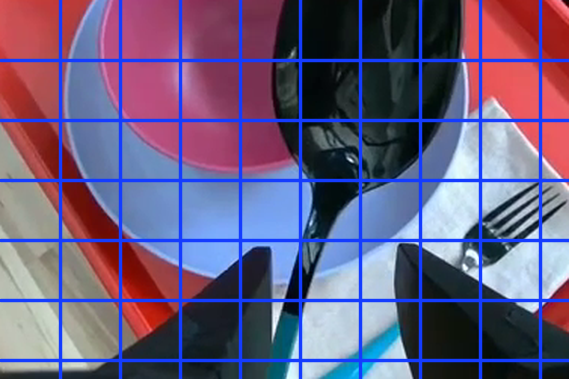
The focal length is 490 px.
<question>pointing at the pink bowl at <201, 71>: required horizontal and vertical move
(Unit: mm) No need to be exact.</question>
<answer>left: 66; up: 11</answer>
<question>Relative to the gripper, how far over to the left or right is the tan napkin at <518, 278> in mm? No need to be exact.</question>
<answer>right: 136</answer>
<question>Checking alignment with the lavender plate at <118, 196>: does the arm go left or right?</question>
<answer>left</answer>
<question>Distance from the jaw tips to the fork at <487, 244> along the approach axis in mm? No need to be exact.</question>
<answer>184</answer>
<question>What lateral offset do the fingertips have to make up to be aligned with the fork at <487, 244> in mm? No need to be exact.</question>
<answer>right: 119</answer>
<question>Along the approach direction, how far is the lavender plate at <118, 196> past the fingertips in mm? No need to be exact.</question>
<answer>181</answer>
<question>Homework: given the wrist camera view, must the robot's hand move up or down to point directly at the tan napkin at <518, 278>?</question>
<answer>down</answer>
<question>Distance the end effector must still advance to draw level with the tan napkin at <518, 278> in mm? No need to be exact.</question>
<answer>172</answer>
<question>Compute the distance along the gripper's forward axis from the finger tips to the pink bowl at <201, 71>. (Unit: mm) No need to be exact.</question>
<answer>228</answer>
